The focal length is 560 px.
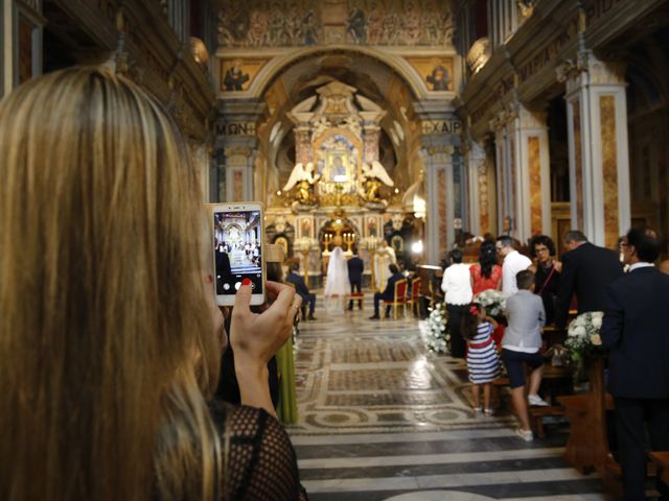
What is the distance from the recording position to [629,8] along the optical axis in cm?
813

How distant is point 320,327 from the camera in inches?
515

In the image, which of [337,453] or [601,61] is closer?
[337,453]

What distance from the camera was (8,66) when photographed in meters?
5.64

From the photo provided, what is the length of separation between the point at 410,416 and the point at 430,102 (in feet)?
49.5

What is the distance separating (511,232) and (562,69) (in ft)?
14.0

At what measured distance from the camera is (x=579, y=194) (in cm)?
1005

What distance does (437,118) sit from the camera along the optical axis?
19125mm

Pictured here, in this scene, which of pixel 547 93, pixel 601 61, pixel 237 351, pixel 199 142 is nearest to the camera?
pixel 237 351

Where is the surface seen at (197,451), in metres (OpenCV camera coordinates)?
(-0.19, 0.27, 0.76)

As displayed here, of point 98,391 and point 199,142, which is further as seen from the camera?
point 199,142

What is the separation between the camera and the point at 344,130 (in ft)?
93.2

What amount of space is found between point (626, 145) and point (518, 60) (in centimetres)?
424

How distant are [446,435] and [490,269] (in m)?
2.66

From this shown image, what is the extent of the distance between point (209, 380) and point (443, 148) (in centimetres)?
1887

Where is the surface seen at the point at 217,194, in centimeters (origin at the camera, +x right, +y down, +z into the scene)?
(-390, -187, 1872)

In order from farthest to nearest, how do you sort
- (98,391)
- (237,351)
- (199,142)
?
(199,142) → (237,351) → (98,391)

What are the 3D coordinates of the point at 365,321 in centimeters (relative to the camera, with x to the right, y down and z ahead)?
(76, 177, 1380)

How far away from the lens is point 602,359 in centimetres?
399

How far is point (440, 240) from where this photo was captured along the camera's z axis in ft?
61.4

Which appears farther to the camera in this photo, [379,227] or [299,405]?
[379,227]

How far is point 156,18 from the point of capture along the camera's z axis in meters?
10.7

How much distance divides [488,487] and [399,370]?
4128 mm
